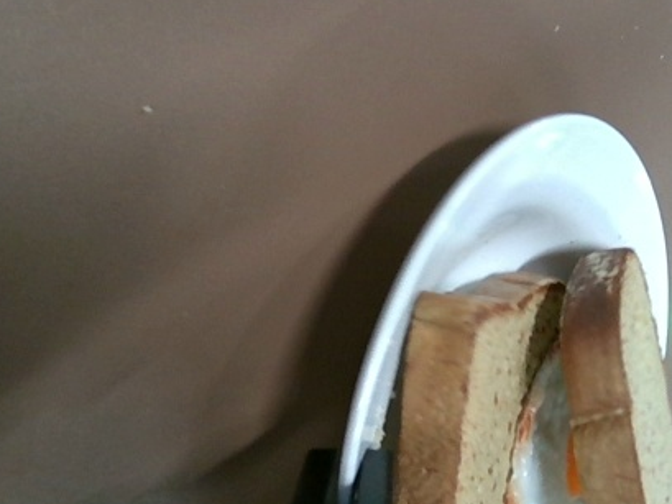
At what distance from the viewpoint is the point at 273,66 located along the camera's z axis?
153 mm

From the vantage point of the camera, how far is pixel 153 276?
140mm

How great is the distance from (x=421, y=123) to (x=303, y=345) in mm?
76

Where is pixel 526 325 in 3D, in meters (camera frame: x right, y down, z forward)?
(0.055, 0.022, 0.182)

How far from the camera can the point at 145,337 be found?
0.141 meters

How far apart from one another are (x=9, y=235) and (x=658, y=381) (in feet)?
0.695

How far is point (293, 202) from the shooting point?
163 millimetres

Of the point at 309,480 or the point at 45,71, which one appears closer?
the point at 45,71

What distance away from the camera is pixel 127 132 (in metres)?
0.131

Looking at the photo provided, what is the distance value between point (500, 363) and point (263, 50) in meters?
0.100

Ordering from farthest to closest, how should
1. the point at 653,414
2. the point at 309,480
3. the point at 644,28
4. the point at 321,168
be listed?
the point at 644,28 > the point at 653,414 > the point at 321,168 > the point at 309,480

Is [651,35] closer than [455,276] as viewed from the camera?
No

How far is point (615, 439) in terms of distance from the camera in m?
0.186

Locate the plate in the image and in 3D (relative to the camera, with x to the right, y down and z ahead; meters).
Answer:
(546, 197), at (0.070, -0.018, 0.208)

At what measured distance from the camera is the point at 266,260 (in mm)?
160

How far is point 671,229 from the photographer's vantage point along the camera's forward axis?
0.365 metres

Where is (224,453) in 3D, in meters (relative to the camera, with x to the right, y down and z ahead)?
(-0.027, 0.050, 0.159)

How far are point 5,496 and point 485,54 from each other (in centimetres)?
18.2
